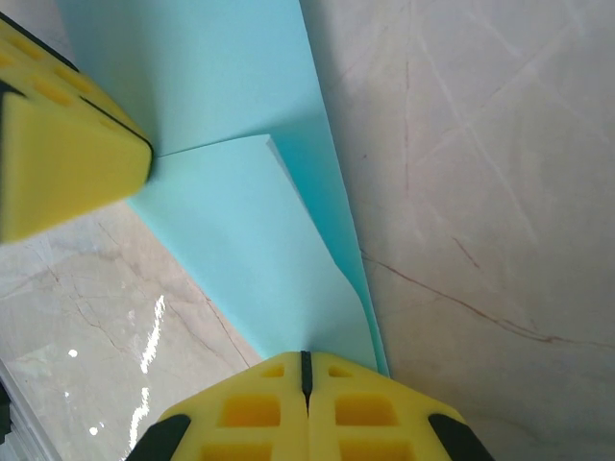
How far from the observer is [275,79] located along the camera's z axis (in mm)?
81

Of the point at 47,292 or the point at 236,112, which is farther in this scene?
the point at 47,292

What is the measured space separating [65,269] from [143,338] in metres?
0.062

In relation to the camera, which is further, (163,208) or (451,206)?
(163,208)

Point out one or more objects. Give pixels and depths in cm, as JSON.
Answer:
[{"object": "desk", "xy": [480, 192], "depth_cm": 6.2}]

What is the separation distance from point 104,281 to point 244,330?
0.080 metres

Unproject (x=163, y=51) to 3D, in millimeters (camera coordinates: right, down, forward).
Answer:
(-37, -48, 100)

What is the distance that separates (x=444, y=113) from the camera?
0.206 ft

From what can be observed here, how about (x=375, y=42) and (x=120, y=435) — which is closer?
(x=375, y=42)

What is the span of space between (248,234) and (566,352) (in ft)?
0.227

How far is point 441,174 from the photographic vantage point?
0.215ft

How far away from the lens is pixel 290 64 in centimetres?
7.8

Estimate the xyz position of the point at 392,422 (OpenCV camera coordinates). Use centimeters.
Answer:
(1.6, 3.3, 6.5)

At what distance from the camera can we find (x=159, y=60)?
0.334ft

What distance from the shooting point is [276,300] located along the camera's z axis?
95 mm

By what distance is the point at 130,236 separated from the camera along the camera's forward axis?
0.436ft

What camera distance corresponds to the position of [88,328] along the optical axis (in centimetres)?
17.5
